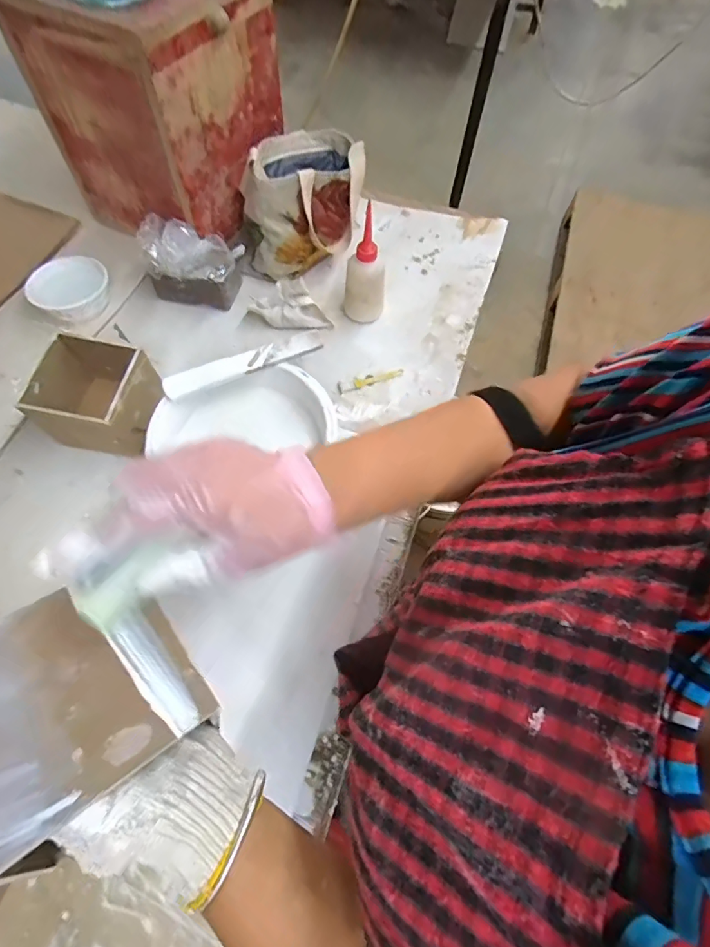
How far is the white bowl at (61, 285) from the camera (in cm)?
70.1
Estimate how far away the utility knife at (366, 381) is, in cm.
68.6
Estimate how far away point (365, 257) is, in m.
0.65
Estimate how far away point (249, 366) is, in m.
0.58
